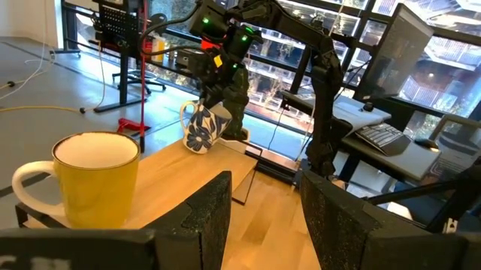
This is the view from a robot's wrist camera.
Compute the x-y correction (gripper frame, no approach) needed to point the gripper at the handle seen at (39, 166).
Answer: left 247 millimeters; down 72 millimeters
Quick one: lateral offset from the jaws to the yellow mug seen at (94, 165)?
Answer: left 189 millimeters
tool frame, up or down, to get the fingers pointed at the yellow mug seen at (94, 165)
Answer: down
